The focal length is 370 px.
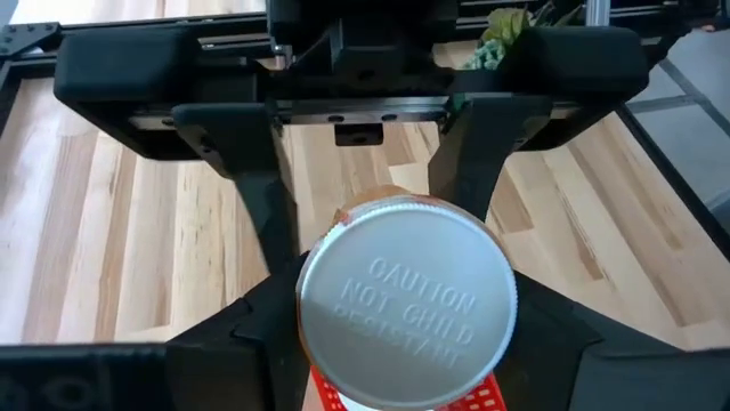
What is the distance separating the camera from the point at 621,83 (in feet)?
0.382

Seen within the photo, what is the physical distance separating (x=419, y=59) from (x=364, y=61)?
2.1 centimetres

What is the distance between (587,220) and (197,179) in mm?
415

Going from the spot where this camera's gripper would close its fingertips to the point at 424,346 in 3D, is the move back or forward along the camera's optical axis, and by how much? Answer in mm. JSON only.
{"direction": "back", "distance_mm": 35}

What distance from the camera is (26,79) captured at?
1.480 ft

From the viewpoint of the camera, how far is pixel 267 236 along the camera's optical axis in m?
0.124

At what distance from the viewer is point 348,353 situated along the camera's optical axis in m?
0.074

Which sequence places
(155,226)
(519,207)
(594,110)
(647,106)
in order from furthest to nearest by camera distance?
(647,106) → (519,207) → (155,226) → (594,110)

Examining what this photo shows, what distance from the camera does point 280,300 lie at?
0.240ft

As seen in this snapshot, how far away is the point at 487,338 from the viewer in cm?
7.5

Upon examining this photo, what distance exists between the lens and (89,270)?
13.04 inches

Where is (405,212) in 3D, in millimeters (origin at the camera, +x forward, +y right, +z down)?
(72, 7, 1)

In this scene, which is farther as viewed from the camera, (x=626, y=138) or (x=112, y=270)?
(x=626, y=138)

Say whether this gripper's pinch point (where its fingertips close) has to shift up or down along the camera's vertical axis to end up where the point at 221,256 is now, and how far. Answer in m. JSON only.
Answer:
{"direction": "down", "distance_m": 0.025}

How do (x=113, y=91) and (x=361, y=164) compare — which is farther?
(x=361, y=164)

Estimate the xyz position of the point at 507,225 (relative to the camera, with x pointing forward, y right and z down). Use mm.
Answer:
(381, 144, 17)

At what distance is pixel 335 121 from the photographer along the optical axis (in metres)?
0.144

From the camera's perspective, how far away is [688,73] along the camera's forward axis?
1.953m

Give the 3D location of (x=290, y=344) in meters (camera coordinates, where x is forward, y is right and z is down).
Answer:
(0.074, -0.015, 0.027)

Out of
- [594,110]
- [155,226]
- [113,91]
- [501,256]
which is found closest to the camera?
[501,256]

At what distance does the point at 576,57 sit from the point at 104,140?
1.526ft

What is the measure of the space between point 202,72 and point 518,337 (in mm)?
120

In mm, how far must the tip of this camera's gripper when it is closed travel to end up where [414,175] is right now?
308

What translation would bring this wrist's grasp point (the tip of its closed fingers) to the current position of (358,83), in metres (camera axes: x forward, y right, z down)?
(0.021, -0.013, -0.063)

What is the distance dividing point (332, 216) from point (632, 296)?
0.980 feet

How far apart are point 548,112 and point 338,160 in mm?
309

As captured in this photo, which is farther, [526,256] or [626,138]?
[626,138]
